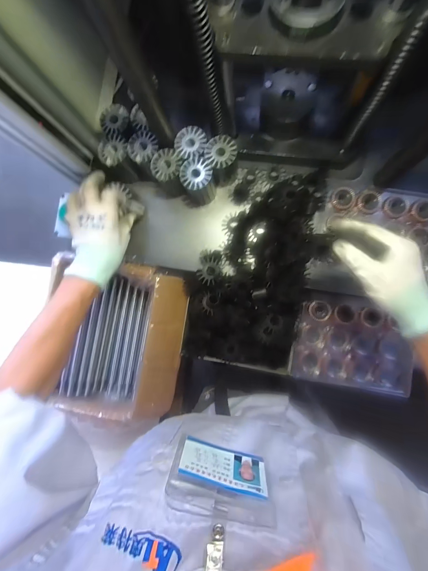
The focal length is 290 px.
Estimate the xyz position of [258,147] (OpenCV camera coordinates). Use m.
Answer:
(0.080, -0.246, 0.526)

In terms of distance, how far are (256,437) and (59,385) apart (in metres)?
0.421

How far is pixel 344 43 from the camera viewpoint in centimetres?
32.3

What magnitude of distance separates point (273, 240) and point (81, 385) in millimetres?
478

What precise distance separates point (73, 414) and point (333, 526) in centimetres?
48.0

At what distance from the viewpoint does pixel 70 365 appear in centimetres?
58.1

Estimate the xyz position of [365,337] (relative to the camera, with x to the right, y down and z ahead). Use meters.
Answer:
(0.272, 0.092, 0.526)

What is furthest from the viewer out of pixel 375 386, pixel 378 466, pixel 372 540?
pixel 375 386

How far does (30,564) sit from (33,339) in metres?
0.231

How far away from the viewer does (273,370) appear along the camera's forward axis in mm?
564

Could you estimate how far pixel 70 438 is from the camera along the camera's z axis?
312 mm

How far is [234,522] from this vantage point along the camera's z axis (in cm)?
24.6

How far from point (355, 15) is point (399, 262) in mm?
277

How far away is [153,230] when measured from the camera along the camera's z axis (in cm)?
56.7

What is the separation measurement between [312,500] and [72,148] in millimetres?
540

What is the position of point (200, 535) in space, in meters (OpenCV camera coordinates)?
(-0.011, 0.201, 0.235)

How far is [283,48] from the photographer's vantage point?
1.079 ft

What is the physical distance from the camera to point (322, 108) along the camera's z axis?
500 mm

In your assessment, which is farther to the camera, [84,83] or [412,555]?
[84,83]

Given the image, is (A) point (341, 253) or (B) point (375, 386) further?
(B) point (375, 386)

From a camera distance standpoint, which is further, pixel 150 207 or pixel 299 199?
pixel 150 207

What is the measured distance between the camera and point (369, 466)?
12.36 inches

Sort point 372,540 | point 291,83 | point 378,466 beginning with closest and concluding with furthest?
point 372,540, point 378,466, point 291,83
